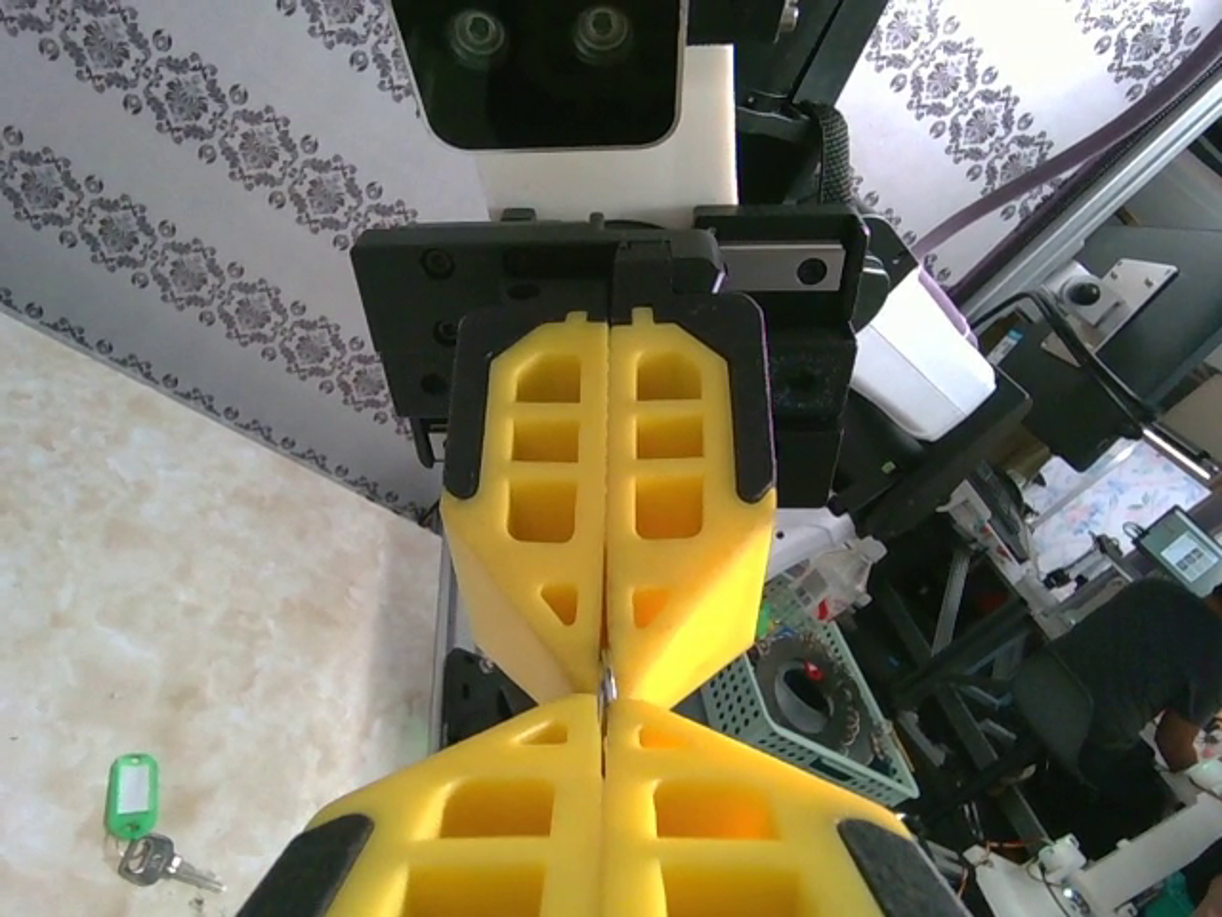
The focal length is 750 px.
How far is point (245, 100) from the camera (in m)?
0.585
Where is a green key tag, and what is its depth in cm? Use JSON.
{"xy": [134, 772], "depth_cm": 40.8}
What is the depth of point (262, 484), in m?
0.640
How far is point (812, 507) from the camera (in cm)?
18.2
